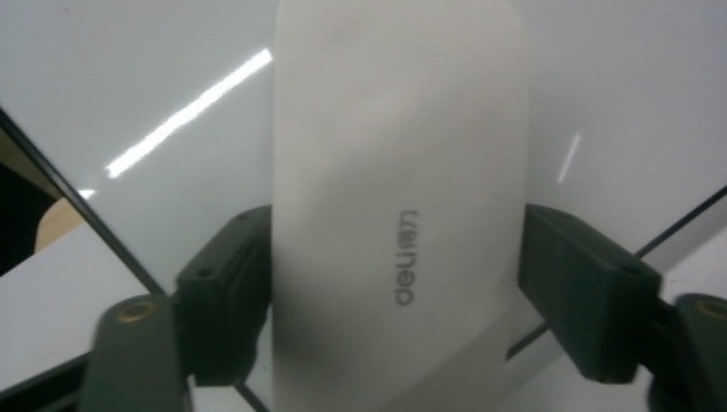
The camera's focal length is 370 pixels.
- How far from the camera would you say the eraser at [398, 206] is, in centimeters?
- About 9.0 centimeters.
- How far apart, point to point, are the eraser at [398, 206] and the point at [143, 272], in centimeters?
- About 7.6 centimeters.
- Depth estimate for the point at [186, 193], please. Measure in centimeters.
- About 10.4 centimeters.
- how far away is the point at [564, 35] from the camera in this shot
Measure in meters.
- About 0.115 meters.
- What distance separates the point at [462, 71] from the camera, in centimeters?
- About 8.9 centimeters.
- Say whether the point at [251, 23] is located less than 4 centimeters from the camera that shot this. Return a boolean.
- False
